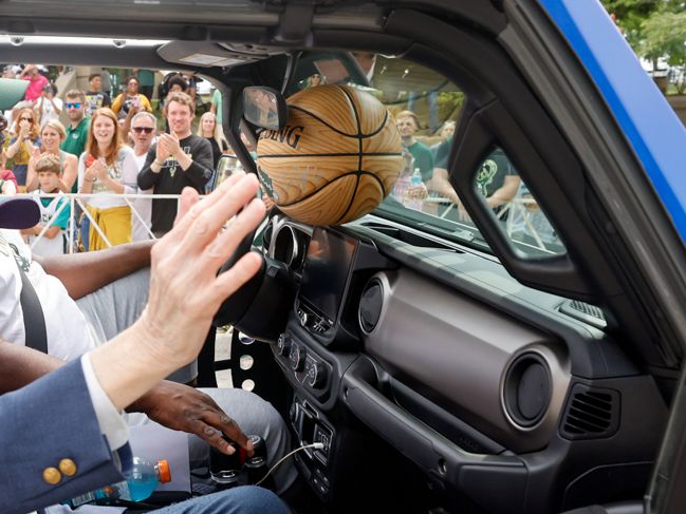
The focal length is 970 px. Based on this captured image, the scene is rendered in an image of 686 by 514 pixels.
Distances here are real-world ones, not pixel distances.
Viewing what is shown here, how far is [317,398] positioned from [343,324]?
208 millimetres

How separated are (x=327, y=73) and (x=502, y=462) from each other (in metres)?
1.00

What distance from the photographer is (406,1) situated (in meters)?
1.43

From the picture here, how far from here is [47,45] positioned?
2.36 m

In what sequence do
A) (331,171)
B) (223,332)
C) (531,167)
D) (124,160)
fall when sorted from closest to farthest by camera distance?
(531,167) < (331,171) < (223,332) < (124,160)

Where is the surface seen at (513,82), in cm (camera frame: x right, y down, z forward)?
(26, -26, 151)

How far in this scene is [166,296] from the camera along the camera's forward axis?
1222 mm

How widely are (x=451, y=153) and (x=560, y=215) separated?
0.30 m

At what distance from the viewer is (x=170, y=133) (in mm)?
7732

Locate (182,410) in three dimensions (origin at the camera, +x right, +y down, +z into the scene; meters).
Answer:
(-0.40, 0.38, 2.36)

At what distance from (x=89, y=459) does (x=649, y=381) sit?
89cm

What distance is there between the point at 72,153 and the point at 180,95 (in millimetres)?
1541

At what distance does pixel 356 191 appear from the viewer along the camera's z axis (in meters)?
2.29

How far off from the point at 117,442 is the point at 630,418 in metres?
0.82

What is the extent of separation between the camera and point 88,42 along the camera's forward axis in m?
2.39

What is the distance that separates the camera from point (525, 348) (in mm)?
1779

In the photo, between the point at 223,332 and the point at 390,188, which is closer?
the point at 390,188

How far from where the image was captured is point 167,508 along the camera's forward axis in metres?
2.30

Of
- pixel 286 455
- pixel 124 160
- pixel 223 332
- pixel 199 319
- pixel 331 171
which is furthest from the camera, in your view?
pixel 124 160

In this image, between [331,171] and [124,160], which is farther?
[124,160]

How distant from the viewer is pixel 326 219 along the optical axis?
2.36 m

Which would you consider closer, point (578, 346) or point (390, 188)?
point (578, 346)

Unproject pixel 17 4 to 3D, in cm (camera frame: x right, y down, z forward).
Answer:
(-46, -36, 135)
